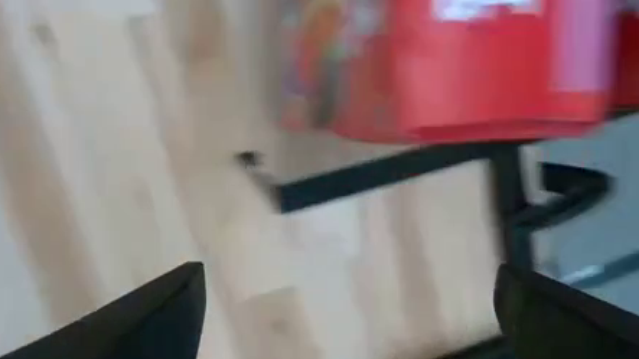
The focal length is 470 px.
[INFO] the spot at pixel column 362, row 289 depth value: 376 millimetres.
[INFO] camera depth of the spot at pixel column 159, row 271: 331 millimetres.
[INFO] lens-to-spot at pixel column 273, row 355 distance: 361 millimetres.
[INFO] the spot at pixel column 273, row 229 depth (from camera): 351 millimetres.
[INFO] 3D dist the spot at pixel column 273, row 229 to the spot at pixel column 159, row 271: 88 millimetres.
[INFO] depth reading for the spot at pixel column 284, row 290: 358 millimetres.
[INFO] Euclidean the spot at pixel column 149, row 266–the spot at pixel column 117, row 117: 106 millimetres.
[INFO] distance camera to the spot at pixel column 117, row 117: 314 millimetres.
